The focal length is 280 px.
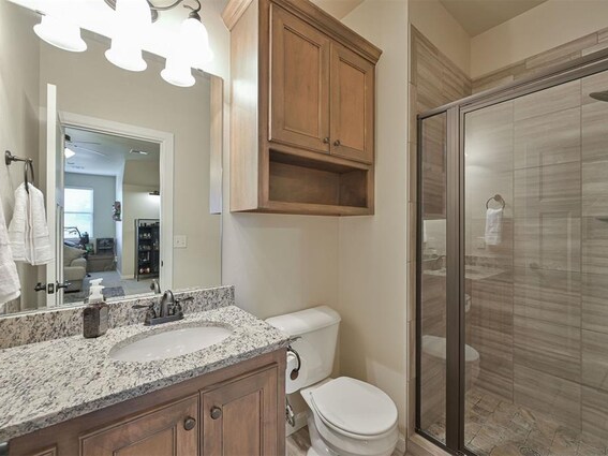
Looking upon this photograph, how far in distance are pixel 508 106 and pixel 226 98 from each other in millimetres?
1468

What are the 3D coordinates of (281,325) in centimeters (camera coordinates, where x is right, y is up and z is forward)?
(-12, -53, 152)

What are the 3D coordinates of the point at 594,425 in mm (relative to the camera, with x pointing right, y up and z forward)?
(1411, -958, 1341)

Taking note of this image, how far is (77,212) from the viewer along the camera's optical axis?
1152 millimetres

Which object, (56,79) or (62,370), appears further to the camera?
(56,79)

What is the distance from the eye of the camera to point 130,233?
4.23ft

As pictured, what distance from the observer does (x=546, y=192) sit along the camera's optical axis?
1.53 m

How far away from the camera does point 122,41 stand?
1139 mm

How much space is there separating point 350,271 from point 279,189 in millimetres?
766

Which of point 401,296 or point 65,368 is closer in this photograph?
point 65,368

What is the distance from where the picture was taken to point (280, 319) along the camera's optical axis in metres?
1.59

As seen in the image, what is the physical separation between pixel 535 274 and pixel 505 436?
3.06 ft

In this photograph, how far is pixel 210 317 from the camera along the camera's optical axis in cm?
130

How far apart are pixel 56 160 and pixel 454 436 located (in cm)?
229

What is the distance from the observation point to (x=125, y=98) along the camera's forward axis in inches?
49.5

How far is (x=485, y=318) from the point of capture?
1.71 metres

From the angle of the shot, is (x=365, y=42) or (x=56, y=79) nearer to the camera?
(x=56, y=79)

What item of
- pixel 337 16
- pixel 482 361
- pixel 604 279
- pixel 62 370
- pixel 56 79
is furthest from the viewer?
pixel 337 16

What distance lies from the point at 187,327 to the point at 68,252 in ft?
1.82

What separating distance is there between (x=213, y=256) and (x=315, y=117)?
2.93 feet

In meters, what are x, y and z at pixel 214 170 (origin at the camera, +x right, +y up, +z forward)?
(-0.47, 0.30, 1.49)

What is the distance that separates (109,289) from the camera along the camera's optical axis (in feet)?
4.04

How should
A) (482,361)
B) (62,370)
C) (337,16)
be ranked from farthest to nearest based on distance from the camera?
(337,16) → (482,361) → (62,370)
